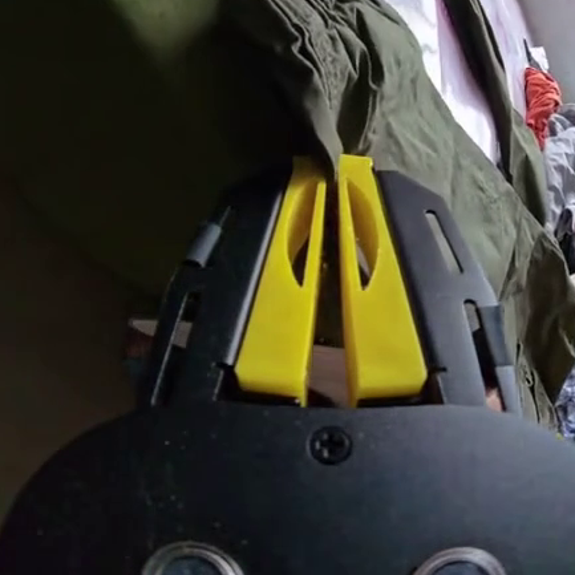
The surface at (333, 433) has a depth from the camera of 0.06 m.
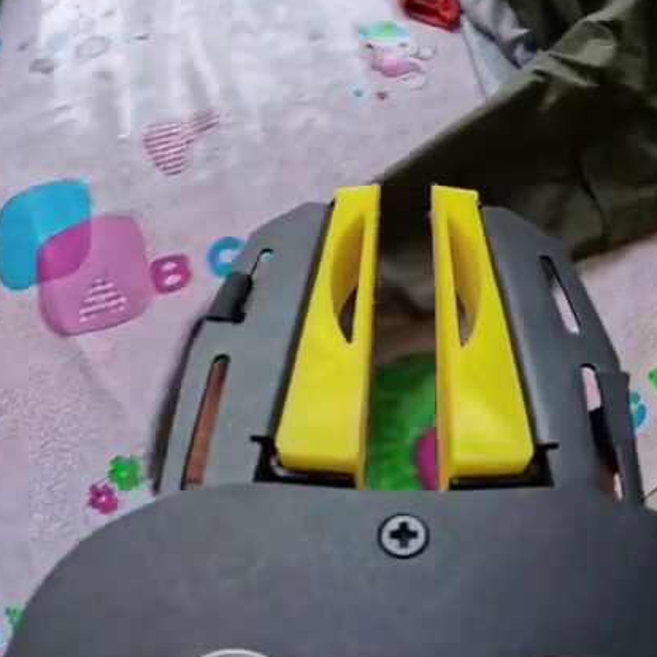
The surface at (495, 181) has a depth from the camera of 0.44 m.
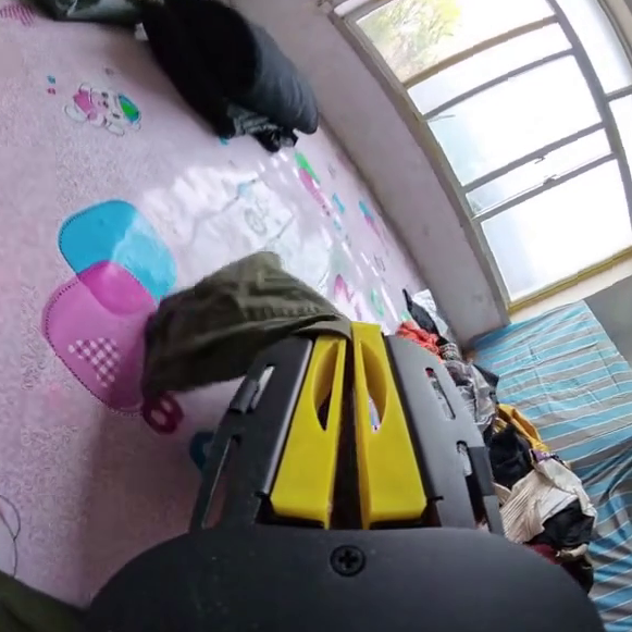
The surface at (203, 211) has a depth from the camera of 0.46 m.
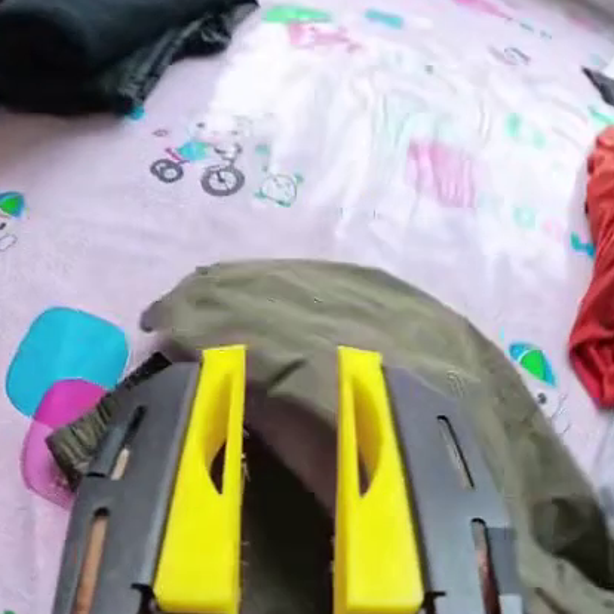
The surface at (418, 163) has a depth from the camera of 0.59 m.
